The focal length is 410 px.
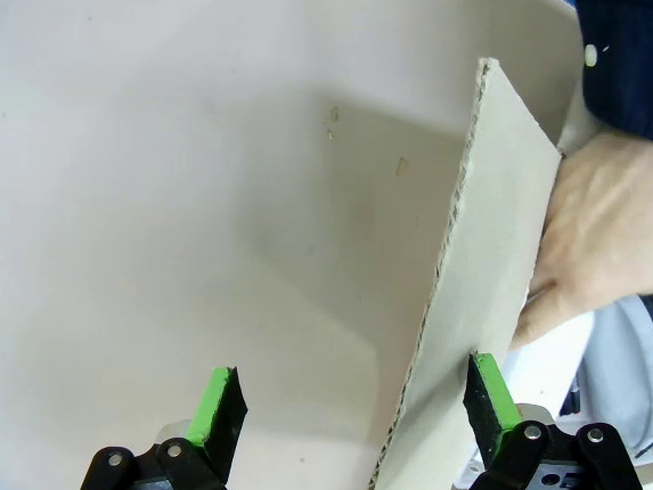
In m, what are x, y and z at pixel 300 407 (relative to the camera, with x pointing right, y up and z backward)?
(-0.020, -0.126, -0.304)

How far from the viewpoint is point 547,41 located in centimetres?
27.2

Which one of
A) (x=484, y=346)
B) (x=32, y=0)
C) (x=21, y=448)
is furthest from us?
(x=21, y=448)

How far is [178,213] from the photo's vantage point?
26.3 centimetres

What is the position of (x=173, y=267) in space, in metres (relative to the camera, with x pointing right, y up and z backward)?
(-0.104, -0.015, -0.269)

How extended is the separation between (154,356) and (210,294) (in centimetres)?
6.7

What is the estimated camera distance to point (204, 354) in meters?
0.285

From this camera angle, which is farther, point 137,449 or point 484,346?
point 137,449

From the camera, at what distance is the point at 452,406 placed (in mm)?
145

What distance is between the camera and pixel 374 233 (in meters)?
0.283

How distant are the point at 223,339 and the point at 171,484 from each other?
20.6 cm

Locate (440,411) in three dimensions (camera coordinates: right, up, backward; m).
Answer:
(0.041, -0.060, -0.137)

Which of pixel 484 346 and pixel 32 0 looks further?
pixel 32 0

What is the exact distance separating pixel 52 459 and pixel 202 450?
325mm

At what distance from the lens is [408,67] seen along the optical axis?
26.3 cm

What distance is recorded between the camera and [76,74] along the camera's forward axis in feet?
0.766

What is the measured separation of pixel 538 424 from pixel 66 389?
0.332 m

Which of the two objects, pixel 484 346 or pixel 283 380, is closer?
pixel 484 346

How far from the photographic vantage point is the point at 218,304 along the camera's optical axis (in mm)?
279

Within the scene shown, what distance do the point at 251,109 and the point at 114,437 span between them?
0.926 feet

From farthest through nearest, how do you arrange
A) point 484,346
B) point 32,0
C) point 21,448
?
point 21,448, point 32,0, point 484,346

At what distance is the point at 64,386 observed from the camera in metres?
0.275

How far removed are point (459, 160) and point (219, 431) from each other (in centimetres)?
24.2
